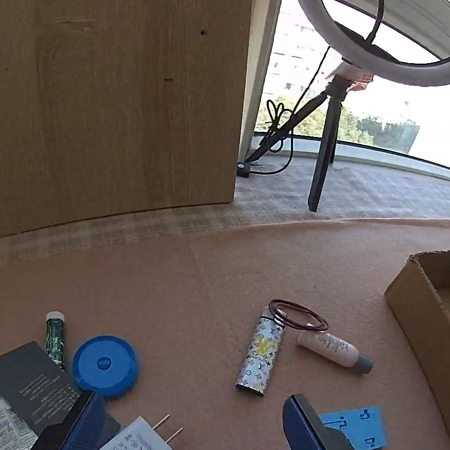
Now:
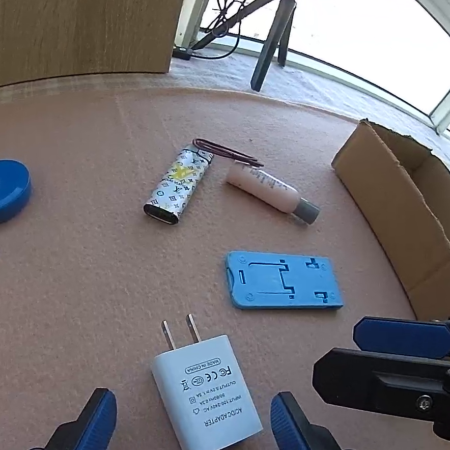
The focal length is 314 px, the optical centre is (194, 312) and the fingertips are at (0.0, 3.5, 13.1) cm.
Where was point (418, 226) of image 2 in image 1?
out of view
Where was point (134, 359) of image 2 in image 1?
out of view
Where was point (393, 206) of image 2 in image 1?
[434, 342]
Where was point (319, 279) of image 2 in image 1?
[370, 427]
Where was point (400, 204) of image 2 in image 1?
[440, 338]
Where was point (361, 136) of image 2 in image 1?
[408, 273]
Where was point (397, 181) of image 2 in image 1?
[438, 316]
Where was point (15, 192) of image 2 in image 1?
[128, 376]
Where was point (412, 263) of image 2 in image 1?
[449, 392]
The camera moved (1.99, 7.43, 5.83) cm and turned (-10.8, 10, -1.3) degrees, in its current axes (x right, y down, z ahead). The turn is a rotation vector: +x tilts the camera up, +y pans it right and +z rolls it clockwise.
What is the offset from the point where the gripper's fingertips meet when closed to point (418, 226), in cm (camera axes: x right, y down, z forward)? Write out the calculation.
Match in image 1: out of view, so can't triangulate
Estimated depth ≈ 19.5 cm
Right of the camera ≈ 17.7 cm
Down from the camera ≈ -6.8 cm
Offset = (right, down, depth) - fingertips = (17.7, -6.8, 19.5) - (0.0, 3.5, 13.1) = (17.7, -10.3, 6.4) cm
Between the fingers? no
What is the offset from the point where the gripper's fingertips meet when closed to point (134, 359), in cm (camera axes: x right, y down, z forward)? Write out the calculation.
Match in image 1: out of view, so can't triangulate
Estimated depth ≈ 14.8 cm
Right of the camera = (x - centre x) * depth / focal length = (134 - 194) * 14.8 / 314 = -2.8 cm
Down from the camera = (y - centre y) * depth / focal length = (359 - 312) * 14.8 / 314 = 2.2 cm
Offset = (right, down, depth) - fingertips = (-2.8, 2.2, 14.8) - (0.0, 3.5, 13.1) = (-2.8, -1.3, 1.7) cm
Between the fingers? no
